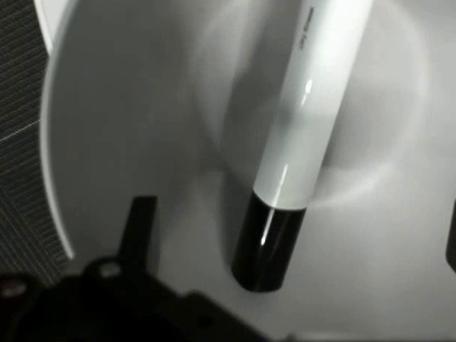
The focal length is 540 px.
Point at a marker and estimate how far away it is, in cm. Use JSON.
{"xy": [325, 51], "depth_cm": 16.5}
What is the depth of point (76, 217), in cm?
14.5
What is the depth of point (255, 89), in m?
0.198
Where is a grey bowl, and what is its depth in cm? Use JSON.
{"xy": [138, 73], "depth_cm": 16.6}
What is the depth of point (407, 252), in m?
0.204
